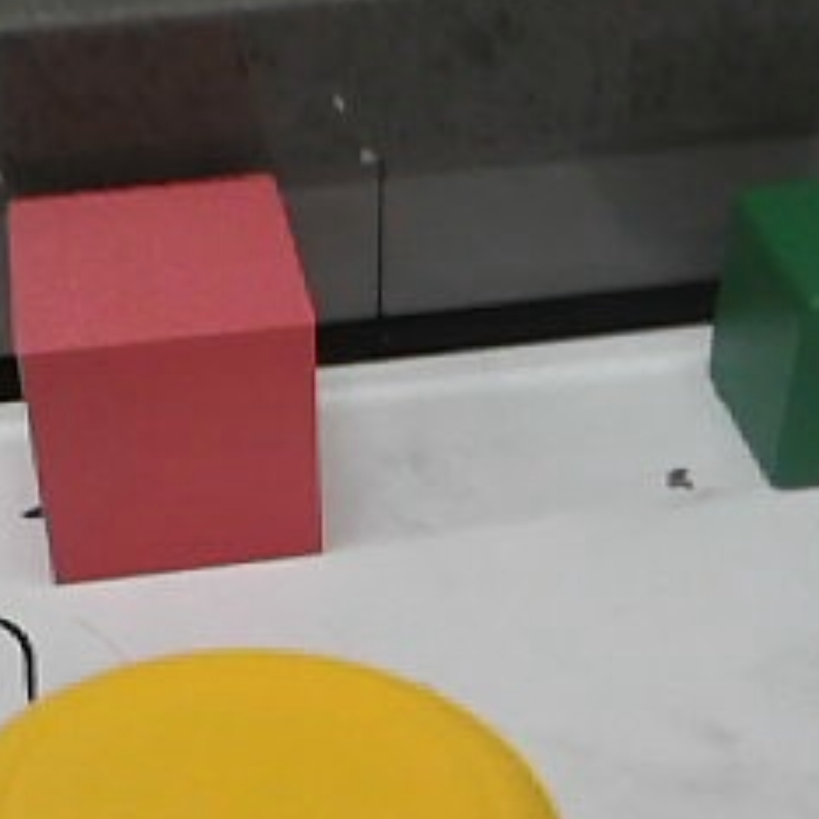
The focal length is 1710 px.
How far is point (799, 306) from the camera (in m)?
0.359
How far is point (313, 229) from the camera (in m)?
0.407
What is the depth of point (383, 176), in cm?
39.8
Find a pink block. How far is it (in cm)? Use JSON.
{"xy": [166, 330], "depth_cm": 33.5}
